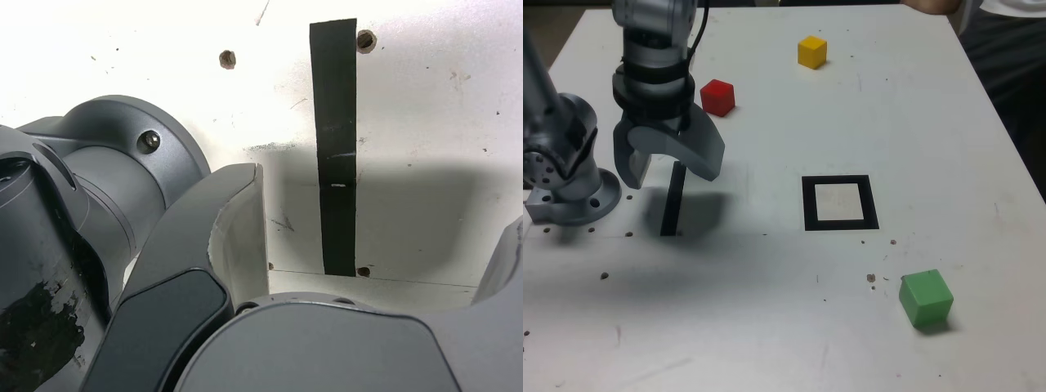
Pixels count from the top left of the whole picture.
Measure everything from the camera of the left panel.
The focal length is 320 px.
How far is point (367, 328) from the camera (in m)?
0.055
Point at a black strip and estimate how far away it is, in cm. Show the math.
Pixel: (336, 147)
Endpoints: (316, 147), (355, 147)
Size in the image = 355 - 316 = 39 px
Actual size: about 2.0 cm
Distance = focal length * actual size / size in the image = 320 * 2.0 / 39 = 16.4 cm
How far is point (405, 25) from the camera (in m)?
0.130
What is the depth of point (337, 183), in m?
0.177
